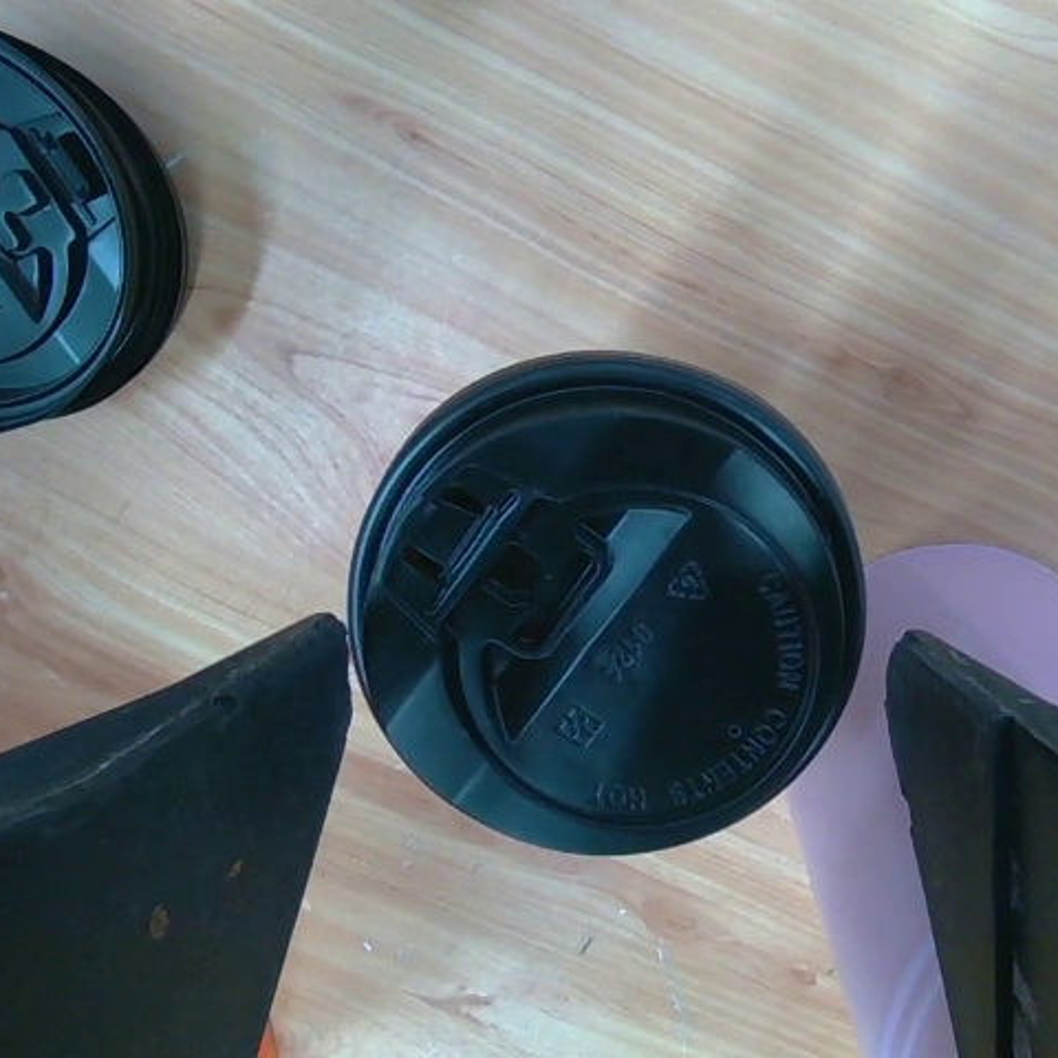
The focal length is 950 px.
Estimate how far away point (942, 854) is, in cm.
11.7
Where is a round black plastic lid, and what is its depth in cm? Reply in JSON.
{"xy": [607, 578], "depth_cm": 15.1}
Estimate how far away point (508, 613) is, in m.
0.153
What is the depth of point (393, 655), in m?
0.155
